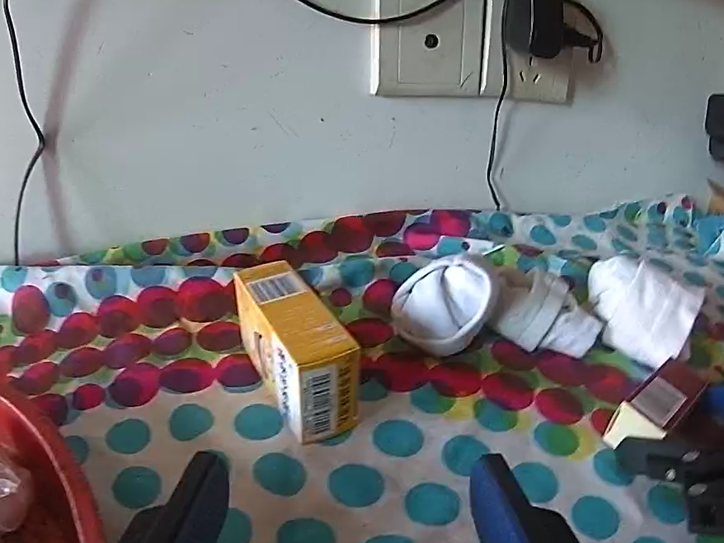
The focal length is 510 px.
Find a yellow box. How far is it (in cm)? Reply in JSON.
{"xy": [298, 361], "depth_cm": 20.9}
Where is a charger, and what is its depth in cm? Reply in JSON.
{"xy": [534, 11], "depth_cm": 27.7}
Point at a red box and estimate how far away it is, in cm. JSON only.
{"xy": [666, 394], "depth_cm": 21.9}
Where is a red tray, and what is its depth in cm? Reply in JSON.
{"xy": [58, 457], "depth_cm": 17.3}
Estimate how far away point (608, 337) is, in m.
0.285
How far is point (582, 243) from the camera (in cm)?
41.4
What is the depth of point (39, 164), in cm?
30.9
